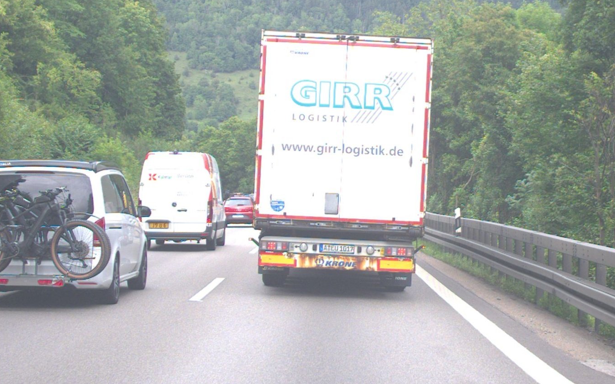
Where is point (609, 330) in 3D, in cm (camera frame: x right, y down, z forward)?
(371, 169, 1900)

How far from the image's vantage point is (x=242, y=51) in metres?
22.3

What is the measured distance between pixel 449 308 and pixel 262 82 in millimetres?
4166

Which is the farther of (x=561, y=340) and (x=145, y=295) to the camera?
(x=145, y=295)

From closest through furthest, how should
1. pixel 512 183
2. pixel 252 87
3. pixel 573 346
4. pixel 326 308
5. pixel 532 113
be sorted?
1. pixel 573 346
2. pixel 326 308
3. pixel 252 87
4. pixel 532 113
5. pixel 512 183

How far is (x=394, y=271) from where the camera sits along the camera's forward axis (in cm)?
2258

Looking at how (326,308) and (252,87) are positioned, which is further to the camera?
(252,87)

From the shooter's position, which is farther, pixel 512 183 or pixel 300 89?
pixel 512 183

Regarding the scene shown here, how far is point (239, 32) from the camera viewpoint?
2228 cm

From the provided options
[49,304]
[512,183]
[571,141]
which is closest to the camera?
[49,304]

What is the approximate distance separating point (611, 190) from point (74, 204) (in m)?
27.2

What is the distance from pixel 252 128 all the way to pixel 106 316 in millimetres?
4434

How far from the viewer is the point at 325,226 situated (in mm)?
22358

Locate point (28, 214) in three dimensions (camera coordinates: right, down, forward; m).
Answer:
(-3.33, 0.27, 18.71)

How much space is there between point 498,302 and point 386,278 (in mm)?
1778

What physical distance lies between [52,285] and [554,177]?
4404 cm

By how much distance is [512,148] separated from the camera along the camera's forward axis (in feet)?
231

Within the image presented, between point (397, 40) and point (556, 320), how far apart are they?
4678mm

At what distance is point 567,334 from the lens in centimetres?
1839

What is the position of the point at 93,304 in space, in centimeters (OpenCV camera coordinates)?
(-257, 135, 1881)

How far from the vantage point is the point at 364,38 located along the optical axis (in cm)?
2242

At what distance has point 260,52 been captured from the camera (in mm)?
22414

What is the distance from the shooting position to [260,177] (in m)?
22.4
